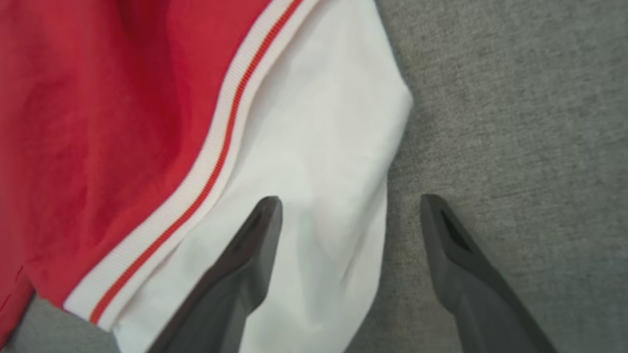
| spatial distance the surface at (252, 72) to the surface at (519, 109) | 8.6 cm |
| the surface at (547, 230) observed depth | 8.9 cm |
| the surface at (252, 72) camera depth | 12.3 cm |
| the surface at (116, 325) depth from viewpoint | 14.9 cm |
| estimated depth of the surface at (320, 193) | 11.1 cm |
